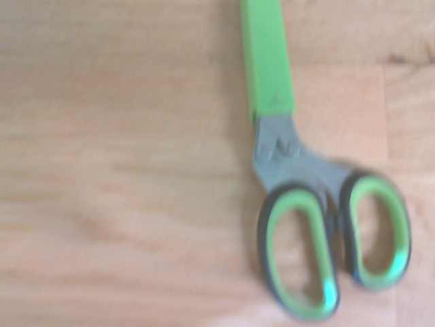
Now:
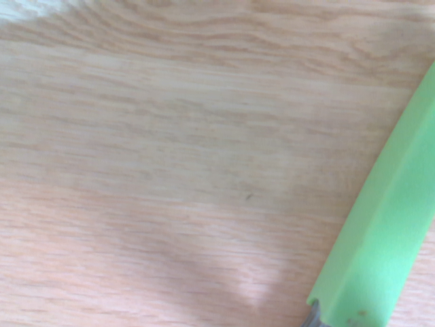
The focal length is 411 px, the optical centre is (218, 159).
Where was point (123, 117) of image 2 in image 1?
[122, 18]
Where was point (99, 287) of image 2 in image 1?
[120, 131]
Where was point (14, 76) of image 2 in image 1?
out of view
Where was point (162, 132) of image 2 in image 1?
[149, 25]
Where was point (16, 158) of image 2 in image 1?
[52, 53]
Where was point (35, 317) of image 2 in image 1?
[78, 156]
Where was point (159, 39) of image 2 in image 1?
out of view
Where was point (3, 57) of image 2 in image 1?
out of view
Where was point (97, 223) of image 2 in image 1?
[113, 89]
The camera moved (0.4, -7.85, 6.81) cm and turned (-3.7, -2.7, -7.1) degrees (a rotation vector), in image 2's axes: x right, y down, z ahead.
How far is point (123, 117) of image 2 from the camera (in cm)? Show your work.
Same point in image 1: (122, 18)
Lens distortion: small
Without the rotation = (122, 18) rotated by (3.7, 2.7, 7.1) degrees = (160, -21)
Disparity in y = -21 - 117 = -138 px
Pixels from centre = -21 - 159 = -180 px
Depth = (focal length * move down - pixels from centre * move ahead) / disparity = (411 * (-7.85) - (-180) * 6.81) / (-138) = (-3226.35 - (-1225.8)) / (-138) = -2000.55 / (-138) = 14.5 cm
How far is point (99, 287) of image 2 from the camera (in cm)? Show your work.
Same point in image 1: (120, 131)
Lens distortion: small
Without the rotation = (120, 131) rotated by (3.7, 2.7, 7.1) degrees = (145, 94)
Disparity in y = 94 - 287 = -193 px
Pixels from centre = 94 - 159 = -65 px
Depth = (focal length * move down - pixels from centre * move ahead) / disparity = (411 * (-7.85) - (-65) * 6.81) / (-193) = (-3226.35 - (-442.65)) / (-193) = -2783.7 / (-193) = 14.4 cm
